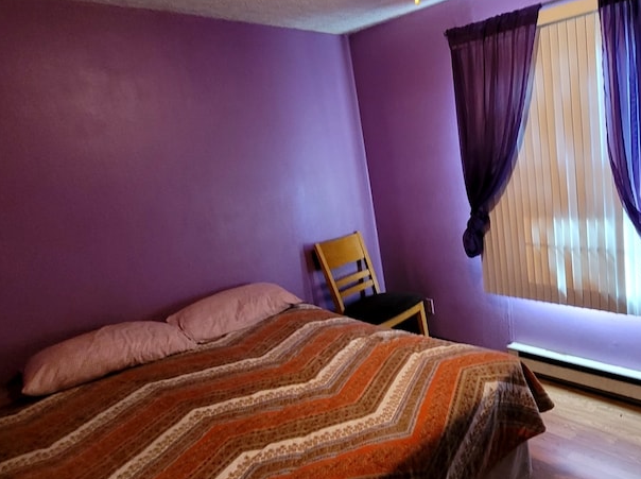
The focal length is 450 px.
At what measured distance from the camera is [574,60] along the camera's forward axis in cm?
223

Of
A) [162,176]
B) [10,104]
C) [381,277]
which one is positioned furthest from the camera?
[381,277]

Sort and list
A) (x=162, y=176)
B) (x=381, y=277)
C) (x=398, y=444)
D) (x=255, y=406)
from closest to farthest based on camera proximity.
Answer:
(x=398, y=444) < (x=255, y=406) < (x=162, y=176) < (x=381, y=277)

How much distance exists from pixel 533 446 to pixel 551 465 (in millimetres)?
136

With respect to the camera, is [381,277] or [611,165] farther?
[381,277]

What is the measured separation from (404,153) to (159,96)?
1627mm

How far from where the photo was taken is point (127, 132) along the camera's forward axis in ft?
7.50

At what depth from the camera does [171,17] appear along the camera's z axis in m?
2.40

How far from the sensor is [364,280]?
131 inches

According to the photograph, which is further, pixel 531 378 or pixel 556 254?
pixel 556 254

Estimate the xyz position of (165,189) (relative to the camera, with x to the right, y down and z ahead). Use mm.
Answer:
(-834, -267, 2417)

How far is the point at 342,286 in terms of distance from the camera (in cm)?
318

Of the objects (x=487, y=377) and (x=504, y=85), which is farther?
(x=504, y=85)

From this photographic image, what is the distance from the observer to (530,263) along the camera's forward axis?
8.60 ft

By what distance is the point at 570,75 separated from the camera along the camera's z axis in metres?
2.26

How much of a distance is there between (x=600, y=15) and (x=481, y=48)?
57 centimetres

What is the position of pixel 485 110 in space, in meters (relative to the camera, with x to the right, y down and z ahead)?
(0.92, -0.72, 2.55)

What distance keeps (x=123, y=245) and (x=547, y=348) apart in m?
2.48

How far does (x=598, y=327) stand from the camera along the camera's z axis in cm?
250

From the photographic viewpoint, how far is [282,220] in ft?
9.53

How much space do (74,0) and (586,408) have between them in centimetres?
323

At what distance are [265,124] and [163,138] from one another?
2.16ft

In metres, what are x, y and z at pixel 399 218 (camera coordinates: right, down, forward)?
(0.58, -0.16, 3.33)
